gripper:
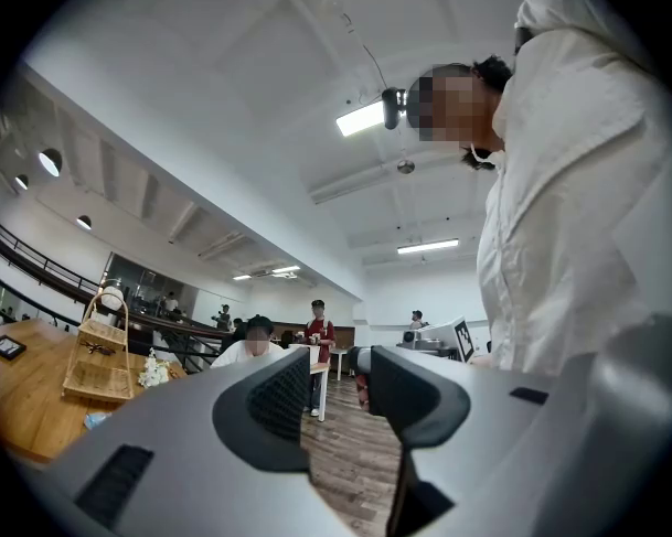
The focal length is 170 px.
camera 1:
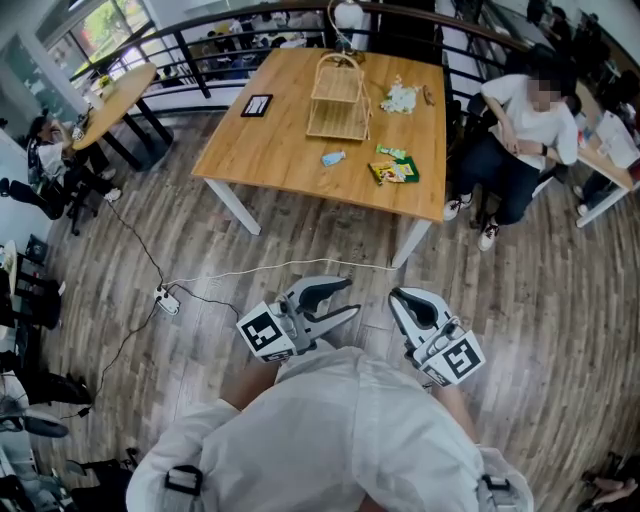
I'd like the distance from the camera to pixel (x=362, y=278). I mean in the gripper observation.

Approximately 14.5 feet.

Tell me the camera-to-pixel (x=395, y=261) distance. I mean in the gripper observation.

Its depth is about 13.8 feet.

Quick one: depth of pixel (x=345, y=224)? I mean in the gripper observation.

Somewhere near 11.4 feet.

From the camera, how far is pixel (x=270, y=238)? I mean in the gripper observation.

Maybe 6.6 feet.

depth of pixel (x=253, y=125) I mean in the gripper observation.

5.7 feet from the camera.

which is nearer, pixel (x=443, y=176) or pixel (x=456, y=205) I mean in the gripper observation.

Pixel (x=443, y=176) sits closer.

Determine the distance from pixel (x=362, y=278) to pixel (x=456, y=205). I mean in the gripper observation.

Close to 9.1 feet.

